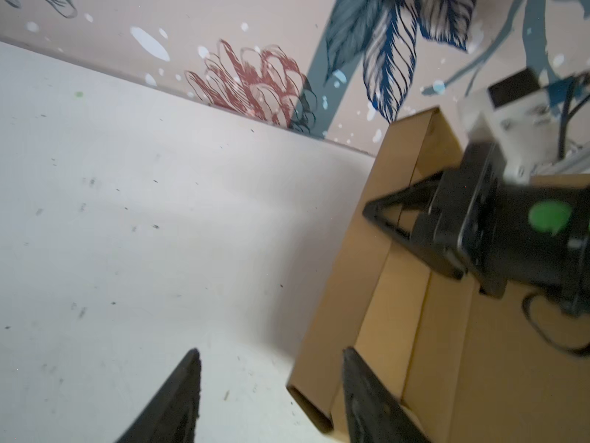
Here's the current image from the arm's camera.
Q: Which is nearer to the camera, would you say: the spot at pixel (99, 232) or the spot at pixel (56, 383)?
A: spot at pixel (56, 383)
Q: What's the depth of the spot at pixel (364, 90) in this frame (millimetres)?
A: 501
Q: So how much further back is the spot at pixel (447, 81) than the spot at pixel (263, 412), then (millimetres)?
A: 256
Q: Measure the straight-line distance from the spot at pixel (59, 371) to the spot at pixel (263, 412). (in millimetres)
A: 185
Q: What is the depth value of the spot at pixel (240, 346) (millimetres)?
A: 267
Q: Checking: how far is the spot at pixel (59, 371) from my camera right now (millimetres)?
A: 197
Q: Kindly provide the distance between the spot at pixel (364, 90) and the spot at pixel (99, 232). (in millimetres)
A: 498
